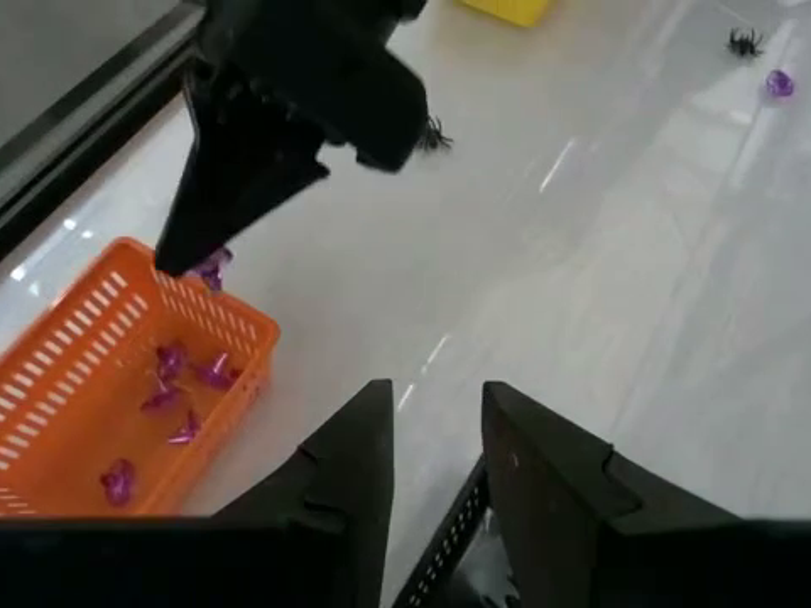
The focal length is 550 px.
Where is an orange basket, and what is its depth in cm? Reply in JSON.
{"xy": [10, 458], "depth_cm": 29.2}
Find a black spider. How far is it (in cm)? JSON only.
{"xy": [744, 44], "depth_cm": 44.4}
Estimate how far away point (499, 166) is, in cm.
39.3
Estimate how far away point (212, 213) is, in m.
0.21
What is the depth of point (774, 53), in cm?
44.2
